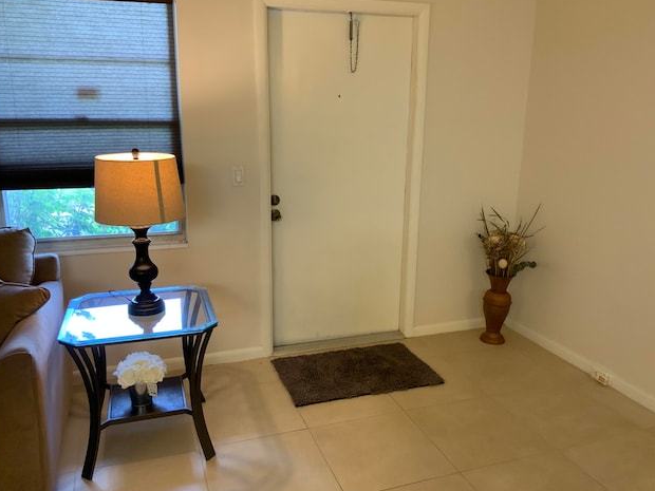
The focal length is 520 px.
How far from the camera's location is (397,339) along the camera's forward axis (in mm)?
3493

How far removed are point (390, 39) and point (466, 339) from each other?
1.98m

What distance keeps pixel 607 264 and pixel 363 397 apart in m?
1.54

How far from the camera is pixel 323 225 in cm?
324

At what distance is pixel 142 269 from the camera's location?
2.37m

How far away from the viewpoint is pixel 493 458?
2297 millimetres

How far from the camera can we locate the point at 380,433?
248cm

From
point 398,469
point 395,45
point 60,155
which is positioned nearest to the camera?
point 398,469

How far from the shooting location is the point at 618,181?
2.82m

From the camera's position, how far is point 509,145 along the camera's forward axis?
3.46m

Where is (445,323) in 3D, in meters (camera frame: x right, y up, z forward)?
(0.82, -0.54, 3.63)

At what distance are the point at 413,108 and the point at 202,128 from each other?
1292 mm

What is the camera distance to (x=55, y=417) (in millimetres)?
2128

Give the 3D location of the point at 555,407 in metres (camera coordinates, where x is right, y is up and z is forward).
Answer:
(1.18, -0.84, 2.72)

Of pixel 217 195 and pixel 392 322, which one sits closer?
pixel 217 195

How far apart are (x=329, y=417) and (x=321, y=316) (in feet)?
2.86

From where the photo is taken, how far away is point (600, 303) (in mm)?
2979

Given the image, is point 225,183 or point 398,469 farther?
point 225,183

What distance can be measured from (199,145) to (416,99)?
1333 millimetres

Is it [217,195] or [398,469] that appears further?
[217,195]

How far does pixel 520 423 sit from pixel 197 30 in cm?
255

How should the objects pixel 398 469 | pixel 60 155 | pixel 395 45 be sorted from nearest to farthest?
1. pixel 398 469
2. pixel 60 155
3. pixel 395 45

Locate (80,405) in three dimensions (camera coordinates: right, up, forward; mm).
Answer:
(-1249, -813, 2647)
